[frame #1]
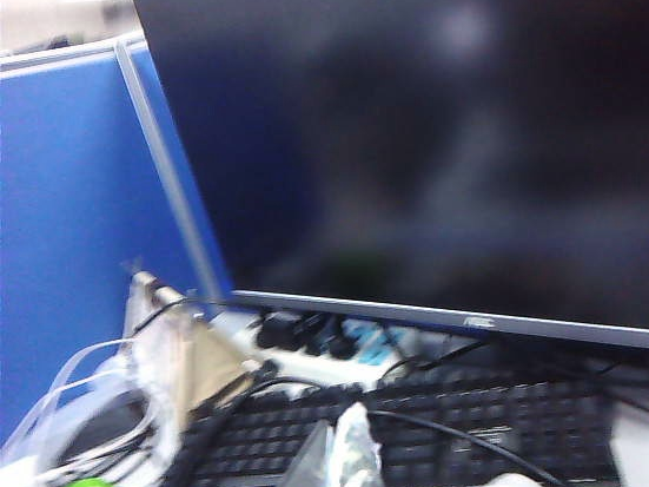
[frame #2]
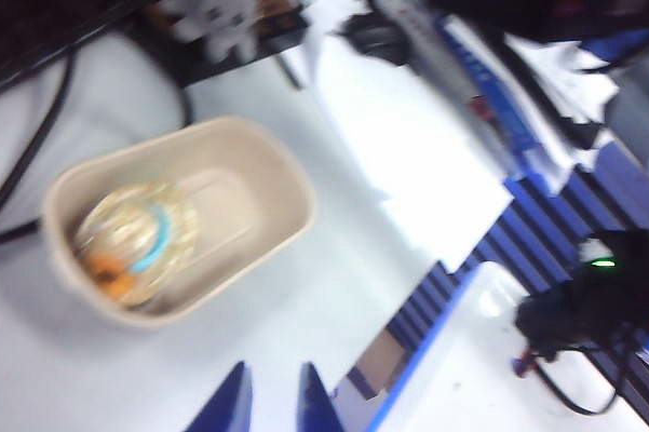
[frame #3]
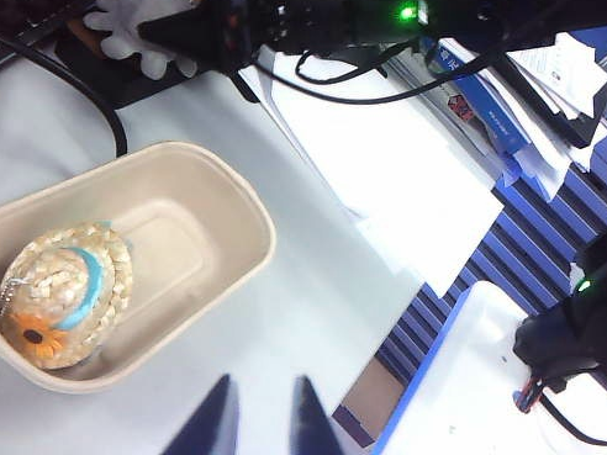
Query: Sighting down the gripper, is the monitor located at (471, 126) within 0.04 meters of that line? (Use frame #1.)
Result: No.
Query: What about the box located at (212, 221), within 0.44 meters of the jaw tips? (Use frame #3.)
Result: Yes.
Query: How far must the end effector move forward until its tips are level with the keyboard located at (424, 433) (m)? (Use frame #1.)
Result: 0.255
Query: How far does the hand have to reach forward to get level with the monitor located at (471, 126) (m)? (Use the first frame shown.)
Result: 0.319
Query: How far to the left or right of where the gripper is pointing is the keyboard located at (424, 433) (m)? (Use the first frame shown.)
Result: right by 0.041
